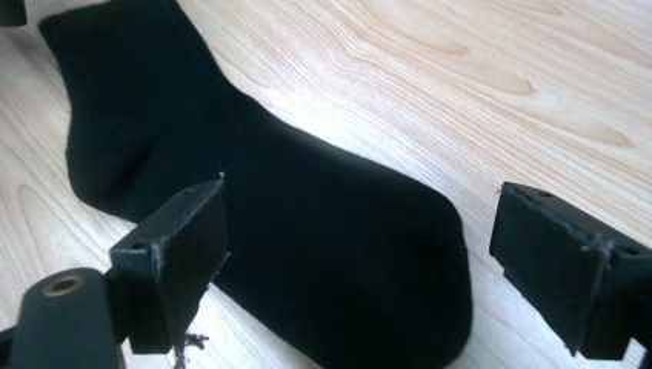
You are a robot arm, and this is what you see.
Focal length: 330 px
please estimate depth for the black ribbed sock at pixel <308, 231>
14.6 centimeters.

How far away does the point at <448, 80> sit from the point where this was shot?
18.3 centimeters.

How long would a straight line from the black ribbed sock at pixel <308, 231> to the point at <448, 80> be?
11.4 centimeters.

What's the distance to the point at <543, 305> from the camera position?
7.7 centimeters.

